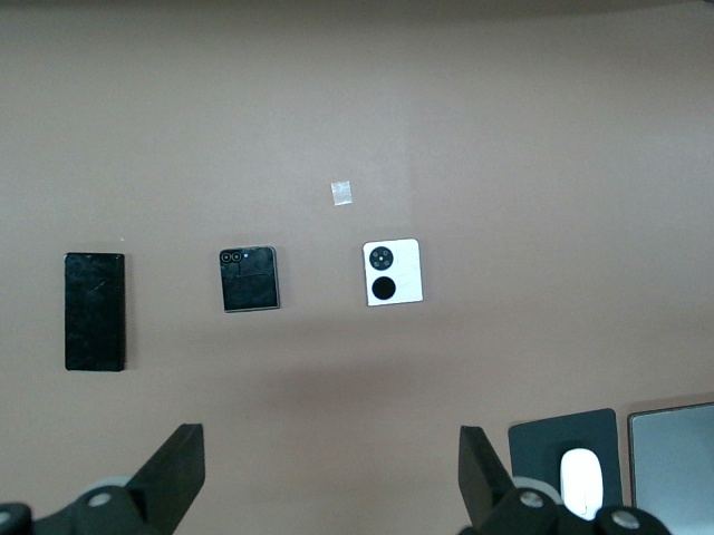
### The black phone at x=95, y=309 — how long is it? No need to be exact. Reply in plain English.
Maybe 155 mm.

